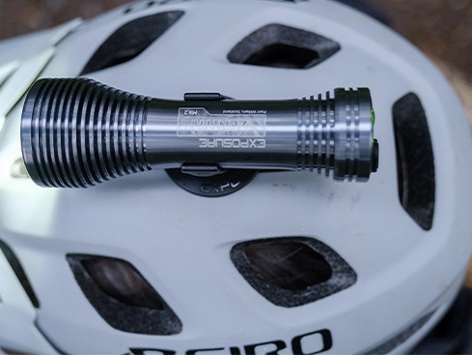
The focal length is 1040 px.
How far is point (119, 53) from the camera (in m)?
0.427
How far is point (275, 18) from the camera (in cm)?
41.1
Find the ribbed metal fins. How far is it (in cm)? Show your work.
Position in the image: (84, 133)
Edge pixels: (23, 118), (142, 142)
Size in the image = √((142 - 23)² + (142 - 118)²) = 121 px
Real size ≈ 4.0 cm
Depth = focal length × real size / size in the image = 1040 × 4.0 / 121 = 34.4 cm
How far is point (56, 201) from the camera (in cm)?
39.1
